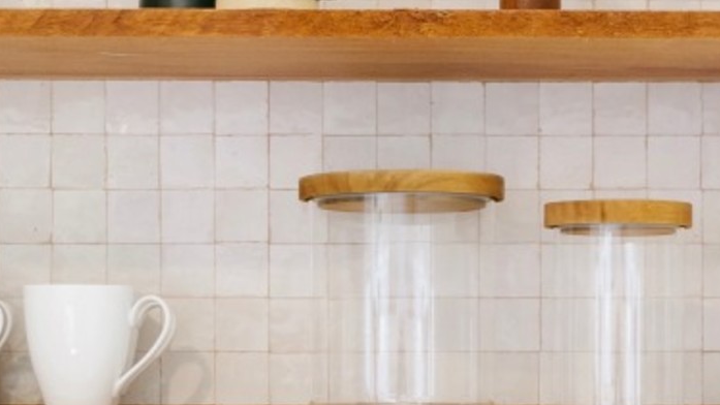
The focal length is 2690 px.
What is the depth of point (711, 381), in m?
2.39
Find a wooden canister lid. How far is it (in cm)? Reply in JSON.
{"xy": [405, 184], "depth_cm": 218.2}
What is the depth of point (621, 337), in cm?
223.8
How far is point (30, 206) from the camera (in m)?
2.38
